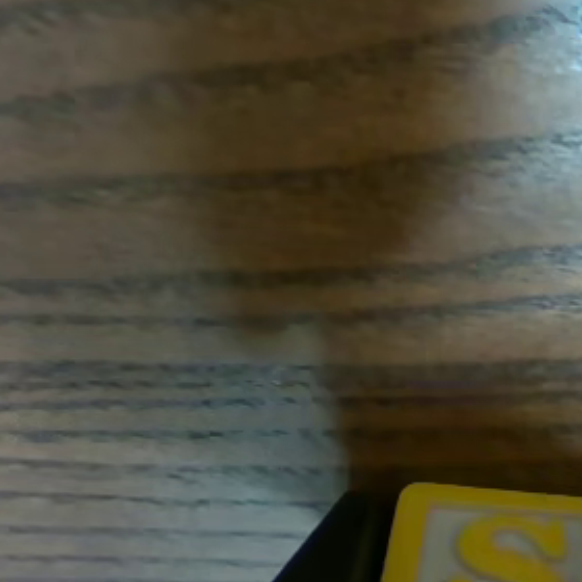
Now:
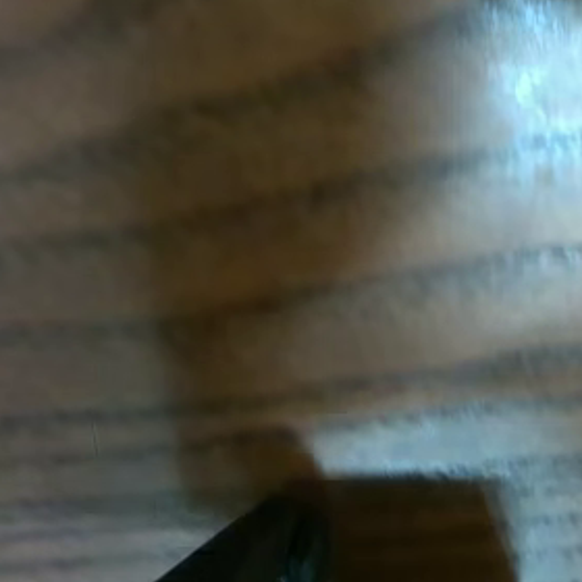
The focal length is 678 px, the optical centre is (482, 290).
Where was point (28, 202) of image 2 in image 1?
[186, 32]
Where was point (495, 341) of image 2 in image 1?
out of view
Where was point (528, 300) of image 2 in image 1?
out of view
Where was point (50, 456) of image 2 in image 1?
[194, 319]
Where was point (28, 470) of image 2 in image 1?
[171, 333]
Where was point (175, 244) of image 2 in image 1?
[339, 87]
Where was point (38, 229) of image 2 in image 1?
[195, 64]
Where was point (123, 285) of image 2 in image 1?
[281, 133]
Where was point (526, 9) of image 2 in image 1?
out of view
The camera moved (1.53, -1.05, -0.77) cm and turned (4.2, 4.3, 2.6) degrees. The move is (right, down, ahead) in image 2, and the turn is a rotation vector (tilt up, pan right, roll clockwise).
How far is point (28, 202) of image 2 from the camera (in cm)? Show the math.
Same point in image 1: (186, 32)
Lens distortion: small
Corrected for the turn = (186, 32) rotated by (-4.2, -4.3, -2.6) degrees = (121, 94)
Shift in y = 94 - 202 = -108 px
Pixels from centre = 94 - 290 = -196 px
Depth = (focal length * move down - pixels from centre * move ahead) / shift = (678 * (-1.05) - (-196) * (-0.77)) / (-108) = (-711.9 - 150.92) / (-108) = -862.82 / (-108) = 8.0 cm
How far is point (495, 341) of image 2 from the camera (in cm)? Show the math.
Same point in image 1: out of view, so can't triangulate
Depth by eye ~ 9.3 cm
